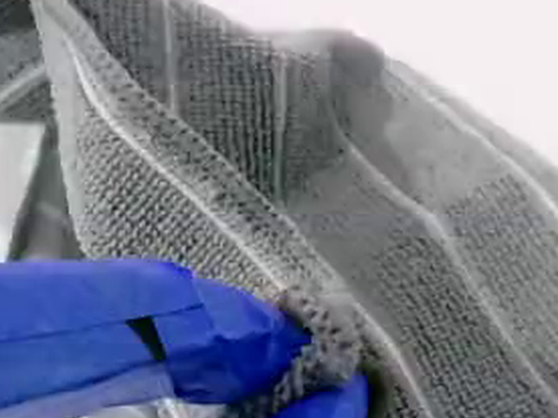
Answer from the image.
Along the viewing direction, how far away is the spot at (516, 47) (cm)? roughly 24.1 centimeters
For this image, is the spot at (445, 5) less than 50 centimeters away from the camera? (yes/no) yes
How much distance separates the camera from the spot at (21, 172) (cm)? roughly 46.4 centimeters
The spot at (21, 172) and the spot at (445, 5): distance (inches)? roughly 10.5 inches
